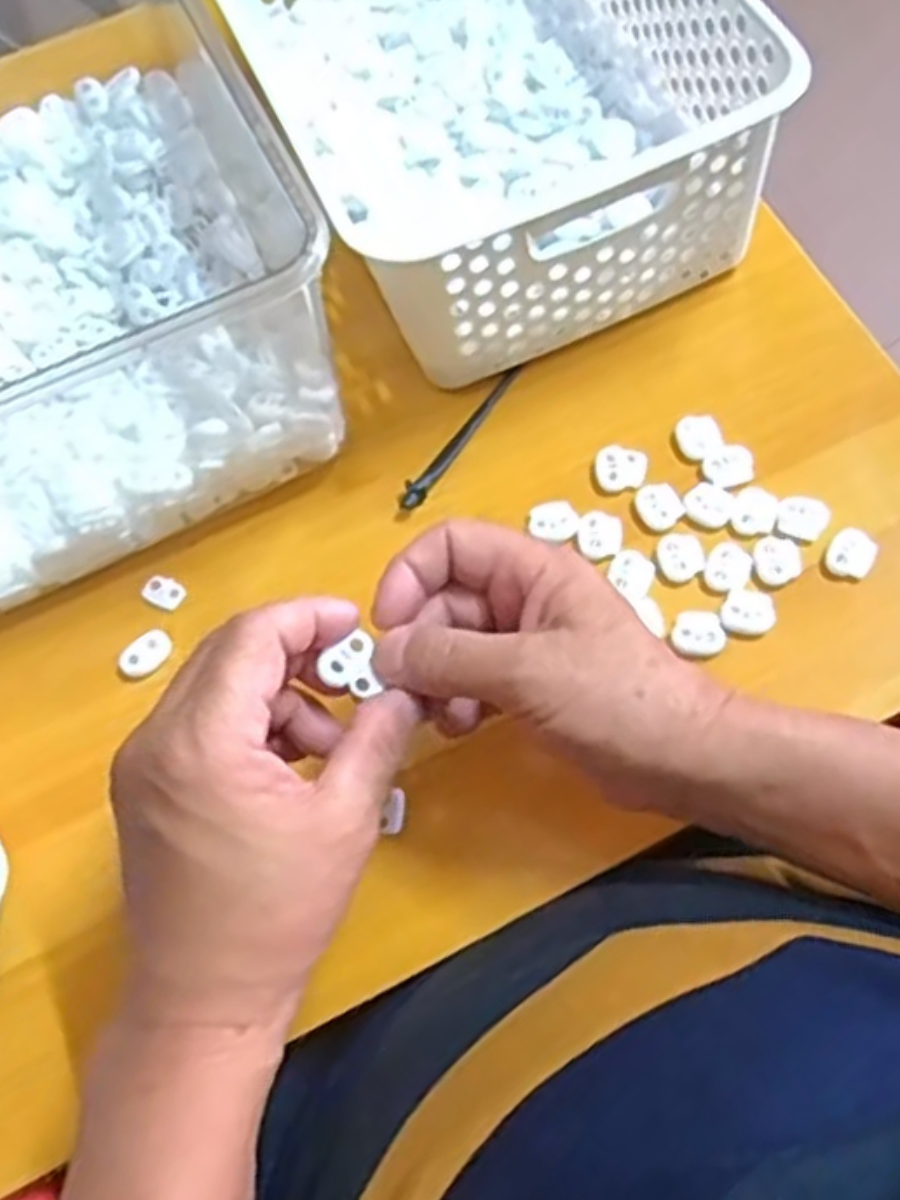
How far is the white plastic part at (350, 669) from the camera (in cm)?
37.9
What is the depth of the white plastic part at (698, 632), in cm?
45.4
